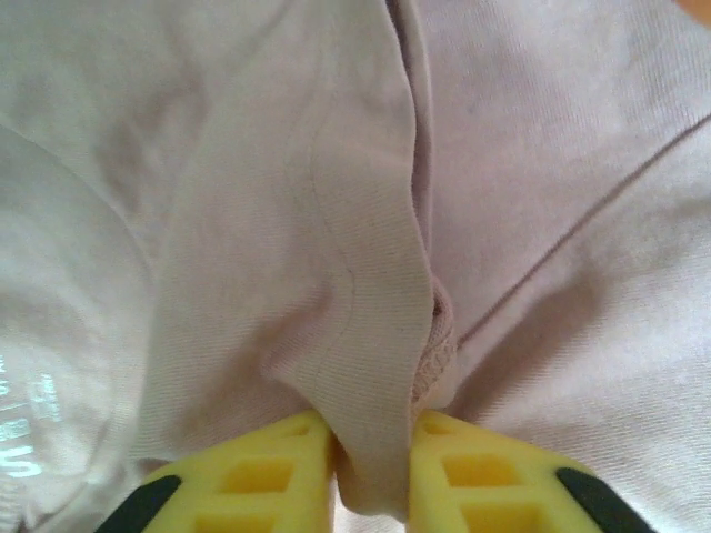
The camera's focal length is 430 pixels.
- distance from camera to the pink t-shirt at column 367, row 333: 8.6 centimeters
